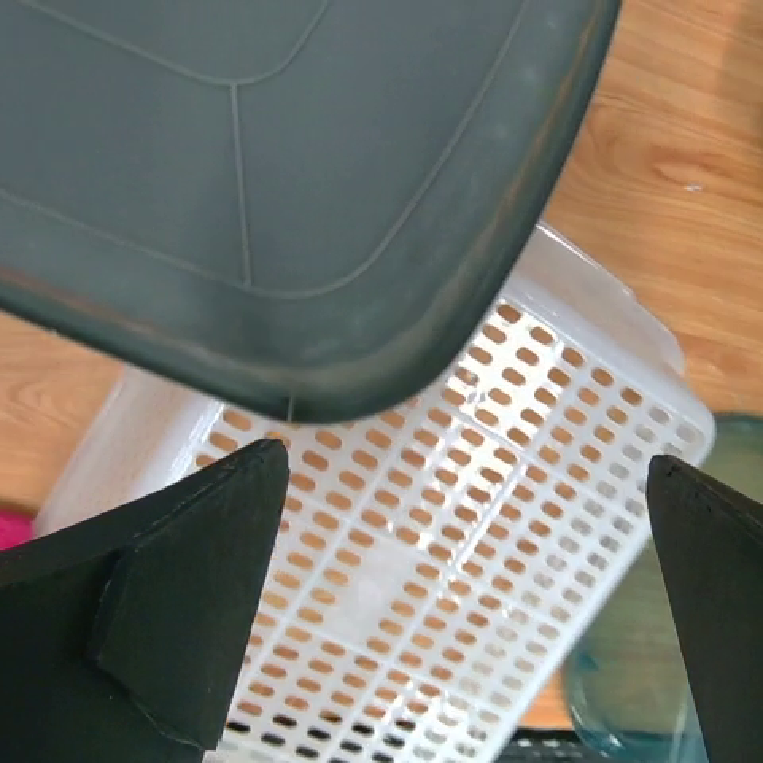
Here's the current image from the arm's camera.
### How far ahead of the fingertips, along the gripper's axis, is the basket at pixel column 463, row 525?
That'd be 3.6 cm.

